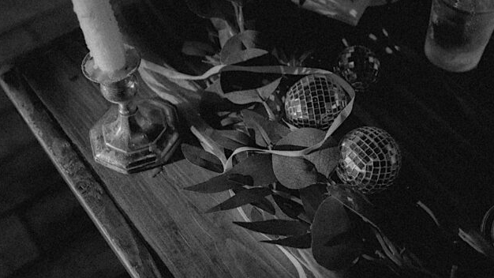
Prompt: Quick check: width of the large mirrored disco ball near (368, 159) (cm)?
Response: 4.7 centimetres

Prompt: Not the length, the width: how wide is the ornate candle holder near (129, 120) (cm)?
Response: 7.2 centimetres

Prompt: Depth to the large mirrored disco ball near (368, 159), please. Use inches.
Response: 16.8 inches

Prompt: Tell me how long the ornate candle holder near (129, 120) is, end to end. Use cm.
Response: 10.6 centimetres

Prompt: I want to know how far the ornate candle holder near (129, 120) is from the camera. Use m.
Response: 0.499 metres

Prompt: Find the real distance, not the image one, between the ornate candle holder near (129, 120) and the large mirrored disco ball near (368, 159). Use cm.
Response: 20.6 centimetres

